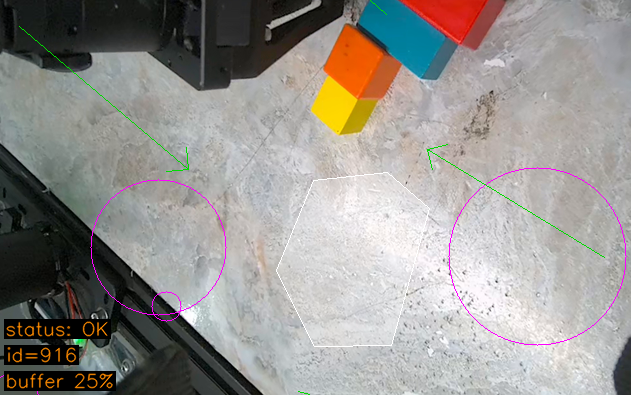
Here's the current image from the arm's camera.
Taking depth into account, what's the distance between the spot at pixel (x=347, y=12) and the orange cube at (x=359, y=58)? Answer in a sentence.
The direct distance between the spot at pixel (x=347, y=12) and the orange cube at (x=359, y=58) works out to 45 millimetres.

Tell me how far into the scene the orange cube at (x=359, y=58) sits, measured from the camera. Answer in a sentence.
The depth at the orange cube at (x=359, y=58) is 237 millimetres.

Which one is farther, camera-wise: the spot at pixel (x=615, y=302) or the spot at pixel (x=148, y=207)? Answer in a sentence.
Between the spot at pixel (x=615, y=302) and the spot at pixel (x=148, y=207), the one lying at greater depth is the spot at pixel (x=148, y=207).

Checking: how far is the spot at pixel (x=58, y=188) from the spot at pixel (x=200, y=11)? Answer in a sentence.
Measured point to point, the spot at pixel (x=58, y=188) and the spot at pixel (x=200, y=11) are 327 millimetres apart.

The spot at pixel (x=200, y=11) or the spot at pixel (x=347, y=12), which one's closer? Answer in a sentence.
Of the spot at pixel (x=347, y=12) and the spot at pixel (x=200, y=11), the one in front from the camera's view is the spot at pixel (x=200, y=11).

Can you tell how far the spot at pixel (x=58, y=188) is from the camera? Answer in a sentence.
In this image, the depth of the spot at pixel (x=58, y=188) is roughly 463 millimetres.

